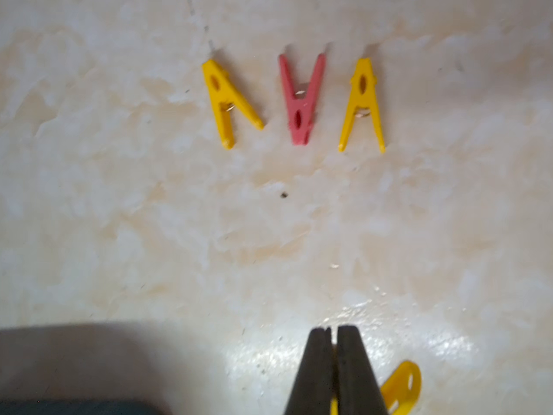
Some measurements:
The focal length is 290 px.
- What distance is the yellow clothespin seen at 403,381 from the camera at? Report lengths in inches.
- 7.8 in
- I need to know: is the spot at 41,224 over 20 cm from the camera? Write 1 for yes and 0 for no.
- 1
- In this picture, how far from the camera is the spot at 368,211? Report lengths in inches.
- 7.5 in
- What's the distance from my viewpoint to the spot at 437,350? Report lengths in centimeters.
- 18.8 cm
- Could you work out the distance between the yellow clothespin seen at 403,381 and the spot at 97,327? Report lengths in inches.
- 9.9 in
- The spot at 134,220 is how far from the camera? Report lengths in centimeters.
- 25.8 cm
